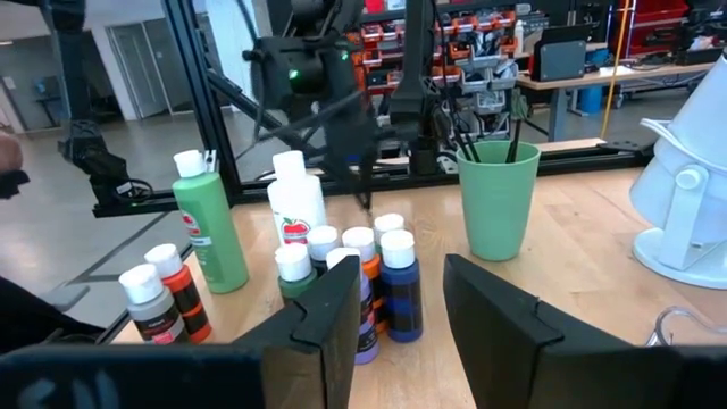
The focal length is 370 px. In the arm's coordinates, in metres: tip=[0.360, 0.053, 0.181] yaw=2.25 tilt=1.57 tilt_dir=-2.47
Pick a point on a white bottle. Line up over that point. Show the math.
White bottle: pixel (298, 205)
Going straight down, the gripper lands: below the picture
Error right in the picture ≈ -0.077 m
Error up in the picture ≈ 0.211 m
Picture right, in the arm's axes = (cos(yaw), sin(yaw)) = (cos(2.25), sin(2.25)) = (-0.628, 0.778)
Picture up, in the arm's axes = (-sin(yaw), cos(yaw)) = (-0.778, -0.628)
Move = error right · picture right + error up · picture up = -0.077 · (-0.628, 0.778) + 0.211 · (-0.778, -0.628) = (-0.116, -0.192) m
New position = tip + move = (0.360, 0.053) + (-0.116, -0.192) = (0.244, -0.139) m
Length of the move = √((-0.116)² + (-0.192)²) = 0.224 m
Lined up before the move (within 0.02 m)? 0.224 ≥ 0.02, so no
